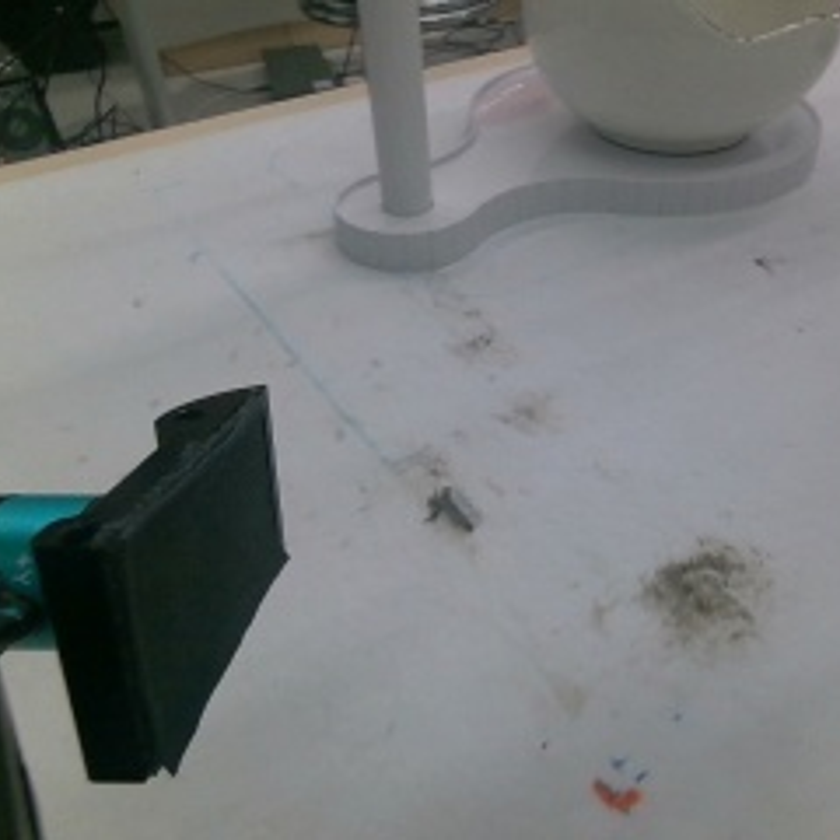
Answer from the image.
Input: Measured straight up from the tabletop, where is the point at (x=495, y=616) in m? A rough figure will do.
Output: 0.00
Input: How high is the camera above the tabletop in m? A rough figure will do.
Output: 0.15
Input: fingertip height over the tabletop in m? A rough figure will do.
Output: 0.07
